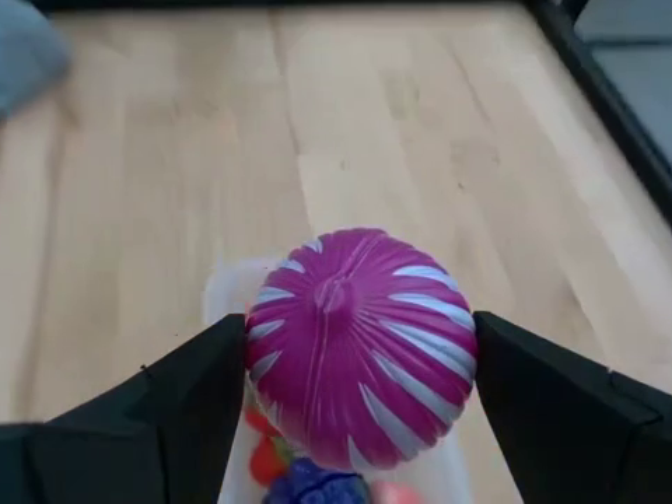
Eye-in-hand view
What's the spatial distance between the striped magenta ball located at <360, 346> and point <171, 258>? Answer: approx 10.3 in
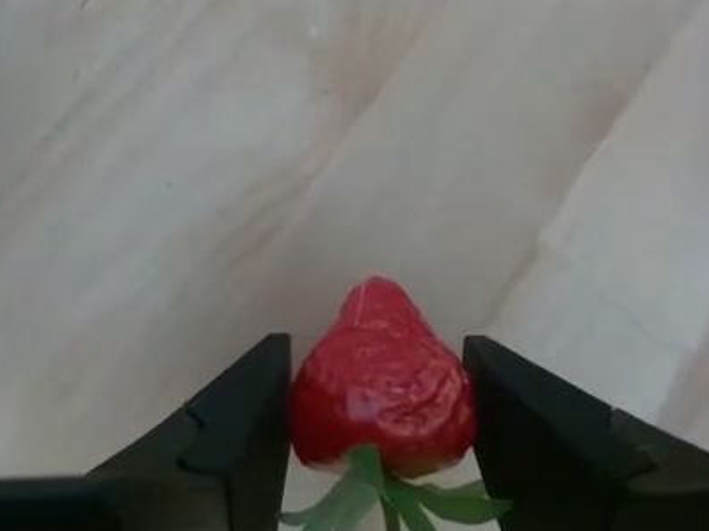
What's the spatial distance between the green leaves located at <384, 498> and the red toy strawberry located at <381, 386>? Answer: approx 0.7 in
